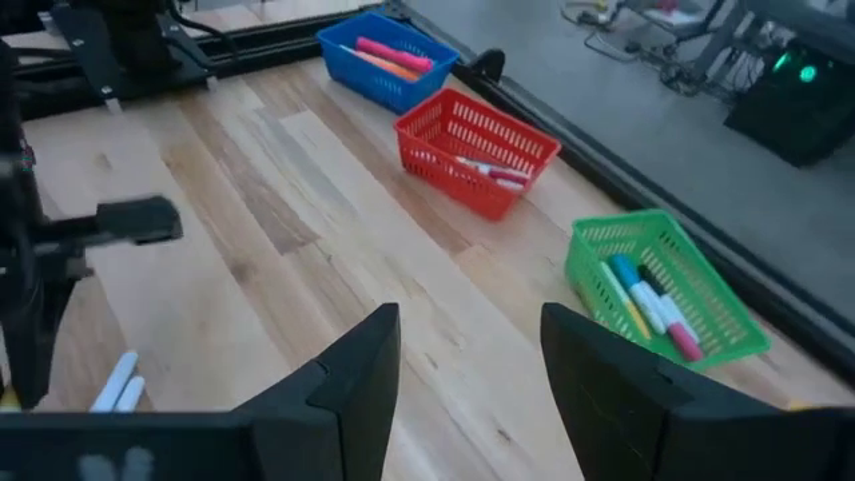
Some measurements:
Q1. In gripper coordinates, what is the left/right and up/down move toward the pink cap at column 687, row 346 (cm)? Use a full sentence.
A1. The sideways and vertical offset from the gripper's axis to the pink cap at column 687, row 346 is 21.7 centimetres right and 16.4 centimetres down.

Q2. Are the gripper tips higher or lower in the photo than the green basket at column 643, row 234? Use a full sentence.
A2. In the photo, the gripper tips appear lower than the green basket at column 643, row 234.

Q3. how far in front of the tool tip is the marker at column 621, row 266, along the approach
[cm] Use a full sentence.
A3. Along the tool axis, the marker at column 621, row 266 sits beyond the tool tip by 29.9 centimetres.

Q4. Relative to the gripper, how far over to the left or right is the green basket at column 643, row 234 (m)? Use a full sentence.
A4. The arm's lateral step to align the jaws with the green basket at column 643, row 234 is 0.205 metres right.

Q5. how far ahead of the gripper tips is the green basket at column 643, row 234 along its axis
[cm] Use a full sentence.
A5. The remaining forward travel before the fingers are even with the green basket at column 643, row 234 is 31.5 centimetres.

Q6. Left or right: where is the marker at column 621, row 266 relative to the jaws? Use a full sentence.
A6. To reach the marker at column 621, row 266, the hand has to go right.

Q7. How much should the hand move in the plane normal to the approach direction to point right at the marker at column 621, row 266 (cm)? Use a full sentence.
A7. In the gripper frame, pointing the fingers straight at the marker at column 621, row 266 calls for a shift of 18.1 centimetres right and 11.8 centimetres down.

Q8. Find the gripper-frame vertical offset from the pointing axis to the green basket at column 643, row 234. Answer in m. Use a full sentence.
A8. The up/down move of the end effector in its own frame that lines it up with the green basket at column 643, row 234 is 0.090 metres down.

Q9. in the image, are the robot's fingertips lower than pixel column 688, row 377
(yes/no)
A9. No.

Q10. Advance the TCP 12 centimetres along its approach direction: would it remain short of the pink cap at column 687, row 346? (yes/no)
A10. Yes

